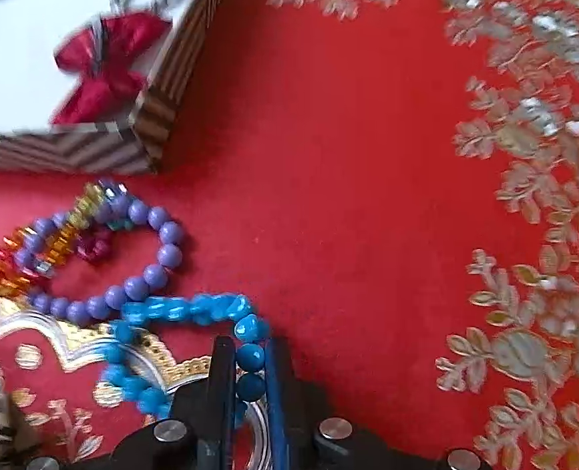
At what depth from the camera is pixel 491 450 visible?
12.5cm

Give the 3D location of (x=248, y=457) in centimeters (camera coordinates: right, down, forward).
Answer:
(-1.3, 7.9, 13.1)

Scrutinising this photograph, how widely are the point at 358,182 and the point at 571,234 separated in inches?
4.13

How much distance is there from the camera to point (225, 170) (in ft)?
0.596

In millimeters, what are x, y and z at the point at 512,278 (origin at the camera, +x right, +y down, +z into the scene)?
(93, 17, 153)

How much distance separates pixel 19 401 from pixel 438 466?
16.5cm

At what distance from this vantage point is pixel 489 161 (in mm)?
177

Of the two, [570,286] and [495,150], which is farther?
[495,150]

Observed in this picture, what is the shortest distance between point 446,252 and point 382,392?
6.2 centimetres

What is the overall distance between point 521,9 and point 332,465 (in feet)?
1.011

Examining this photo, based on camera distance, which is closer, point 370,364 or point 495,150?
point 370,364

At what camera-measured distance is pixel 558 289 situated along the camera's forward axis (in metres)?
0.149

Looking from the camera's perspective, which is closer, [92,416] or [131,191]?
[92,416]

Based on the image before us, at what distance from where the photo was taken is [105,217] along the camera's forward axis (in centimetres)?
16.3

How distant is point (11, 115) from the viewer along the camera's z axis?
0.214 metres

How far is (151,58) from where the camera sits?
21.7cm

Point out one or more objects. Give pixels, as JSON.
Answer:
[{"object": "blue bead bracelet", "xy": [169, 326]}]

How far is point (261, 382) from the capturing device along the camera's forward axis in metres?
0.120
